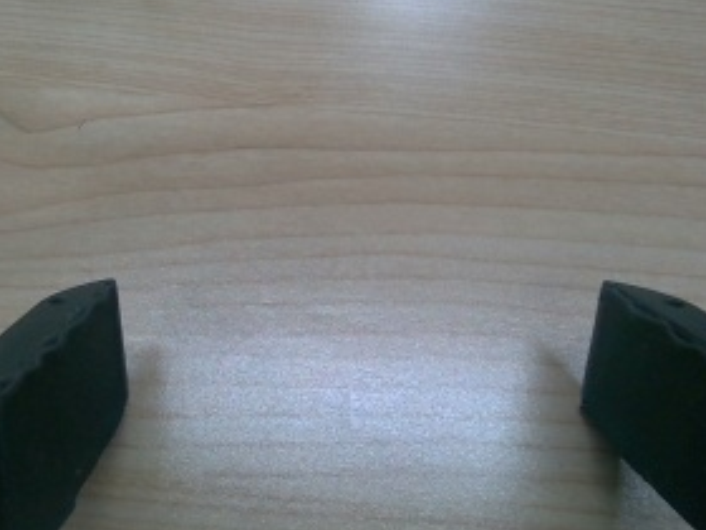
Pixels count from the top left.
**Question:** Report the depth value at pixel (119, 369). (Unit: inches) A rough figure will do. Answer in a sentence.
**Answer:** The depth of pixel (119, 369) is 3 inches.

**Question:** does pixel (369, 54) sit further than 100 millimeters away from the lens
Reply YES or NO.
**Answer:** YES.

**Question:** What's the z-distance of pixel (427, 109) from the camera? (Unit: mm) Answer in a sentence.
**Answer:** From the viewpoint of this photo, pixel (427, 109) is 139 millimeters away.

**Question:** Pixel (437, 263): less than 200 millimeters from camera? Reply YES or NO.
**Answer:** YES.

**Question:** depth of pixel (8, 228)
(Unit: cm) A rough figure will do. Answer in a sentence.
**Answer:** Pixel (8, 228) sits 11 centimeters from the camera.

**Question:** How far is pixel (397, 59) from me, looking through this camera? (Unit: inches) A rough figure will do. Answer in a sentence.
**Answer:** Measured from the camera, pixel (397, 59) is 6 inches away.

